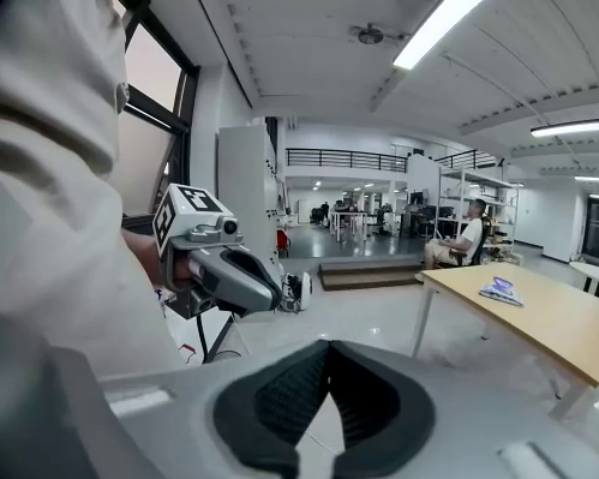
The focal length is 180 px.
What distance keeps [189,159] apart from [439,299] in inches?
130.42

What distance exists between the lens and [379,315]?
181.9 cm

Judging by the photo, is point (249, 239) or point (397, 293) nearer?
point (249, 239)

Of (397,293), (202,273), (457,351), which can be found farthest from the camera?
(397,293)

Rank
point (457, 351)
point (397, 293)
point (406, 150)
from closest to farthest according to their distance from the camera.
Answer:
1. point (457, 351)
2. point (397, 293)
3. point (406, 150)

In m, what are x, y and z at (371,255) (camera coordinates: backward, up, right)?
(-3.190, -0.287, 1.341)

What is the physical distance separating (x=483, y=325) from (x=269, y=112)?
4077 millimetres

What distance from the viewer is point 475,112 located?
1.816m

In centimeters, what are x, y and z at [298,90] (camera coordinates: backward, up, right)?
(-237.8, 227.5, -9.7)

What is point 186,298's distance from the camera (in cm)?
22.0

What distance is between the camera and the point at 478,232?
5.569 ft

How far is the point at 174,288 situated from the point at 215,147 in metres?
1.757

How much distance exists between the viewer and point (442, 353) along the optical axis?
3.494ft

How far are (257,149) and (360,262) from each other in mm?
2390

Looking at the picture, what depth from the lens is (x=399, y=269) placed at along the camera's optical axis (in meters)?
2.829

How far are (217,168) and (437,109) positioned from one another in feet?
11.412

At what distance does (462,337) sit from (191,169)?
3.070 metres

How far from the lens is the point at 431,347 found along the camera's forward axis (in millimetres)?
1166

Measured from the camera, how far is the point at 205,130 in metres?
1.521

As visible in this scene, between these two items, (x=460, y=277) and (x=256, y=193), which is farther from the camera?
(x=256, y=193)

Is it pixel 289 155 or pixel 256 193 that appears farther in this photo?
pixel 289 155

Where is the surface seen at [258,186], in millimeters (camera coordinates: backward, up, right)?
(-1603, 469, -369)

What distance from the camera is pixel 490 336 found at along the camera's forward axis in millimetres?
1018
